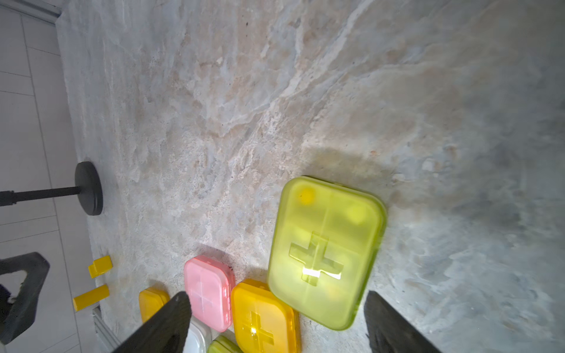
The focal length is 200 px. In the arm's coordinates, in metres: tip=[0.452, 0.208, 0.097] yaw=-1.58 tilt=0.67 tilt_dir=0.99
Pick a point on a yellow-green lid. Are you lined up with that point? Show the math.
Yellow-green lid: at (330, 218)
Where the gripper would land if lowered straight down: (320, 252)
Offset right in the picture: about 0.007 m
Offset up in the picture: about 0.024 m
Picture right, in the arm's axes = (cos(yaw), sin(yaw)) = (cos(-1.58), sin(-1.58)) = (-0.009, -1.000)
Picture up, in the arm's axes = (-sin(yaw), cos(yaw)) = (1.000, -0.009)
Move = offset right * picture right + offset up * picture up = 0.007 * (-0.009, -1.000) + 0.024 * (1.000, -0.009) = (0.024, -0.007) m
Goal = tip + move = (0.452, 0.208) + (0.024, -0.007) = (0.476, 0.201) m
Distance to move = sqrt(0.024^2 + (-0.007)^2) = 0.025 m
Lined up (within 0.02 m)? 0.025 >= 0.02, so no
